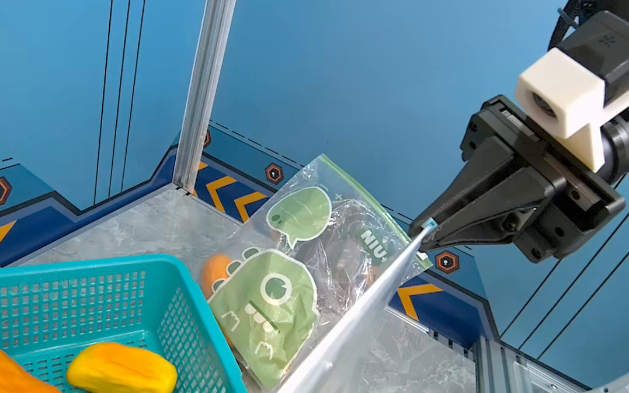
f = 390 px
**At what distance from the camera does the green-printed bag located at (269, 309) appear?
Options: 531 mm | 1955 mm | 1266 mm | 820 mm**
531 mm

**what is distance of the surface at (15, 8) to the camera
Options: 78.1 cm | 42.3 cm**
42.3 cm

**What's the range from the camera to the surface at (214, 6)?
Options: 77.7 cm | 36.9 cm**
77.7 cm

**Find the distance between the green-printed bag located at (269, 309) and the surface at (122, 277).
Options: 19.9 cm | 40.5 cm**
19.9 cm

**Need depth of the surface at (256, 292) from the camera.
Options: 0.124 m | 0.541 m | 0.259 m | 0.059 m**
0.541 m

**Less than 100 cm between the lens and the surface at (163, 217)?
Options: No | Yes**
Yes

